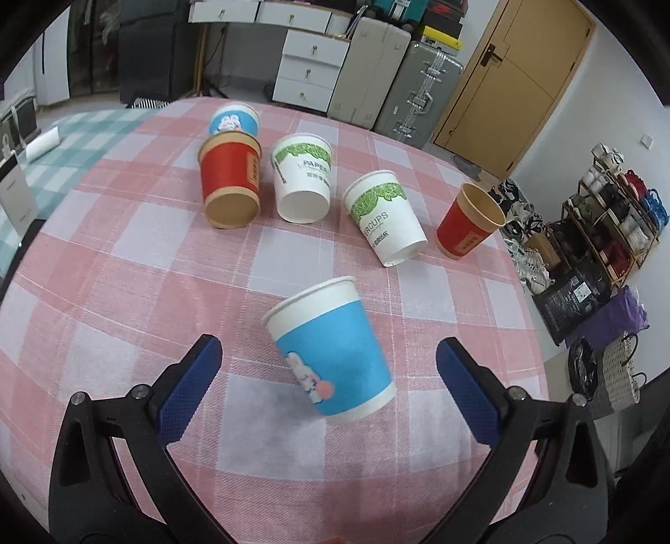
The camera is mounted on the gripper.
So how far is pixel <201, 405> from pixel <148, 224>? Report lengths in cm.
18.6
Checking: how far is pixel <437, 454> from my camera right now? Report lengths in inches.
6.5
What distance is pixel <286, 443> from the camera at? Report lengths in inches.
5.9
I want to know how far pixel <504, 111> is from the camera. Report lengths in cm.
156.3
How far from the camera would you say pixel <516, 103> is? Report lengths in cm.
146.9
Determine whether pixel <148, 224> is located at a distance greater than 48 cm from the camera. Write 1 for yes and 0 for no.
0
